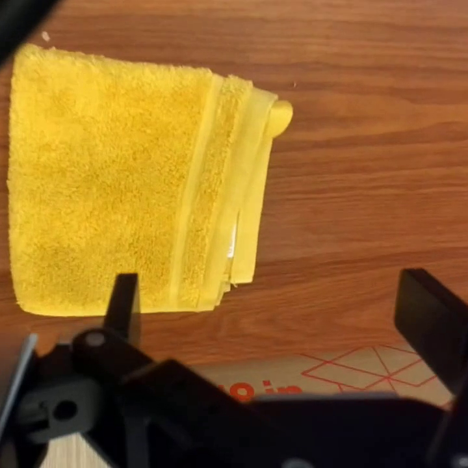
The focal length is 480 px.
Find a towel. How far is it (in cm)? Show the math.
Position in the image: (142, 137)
Endpoints: (8, 175), (260, 210)
Apparent size = √((260 − 8)² + (210 − 175)²) = 254 px
True size ≈ 17.8 cm
Depth = focal length × true size ÷ apparent size = 480 × 17.8 ÷ 254 = 33.6 cm
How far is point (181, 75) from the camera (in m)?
0.299
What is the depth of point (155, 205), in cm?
33.5
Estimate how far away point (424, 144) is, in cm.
37.4
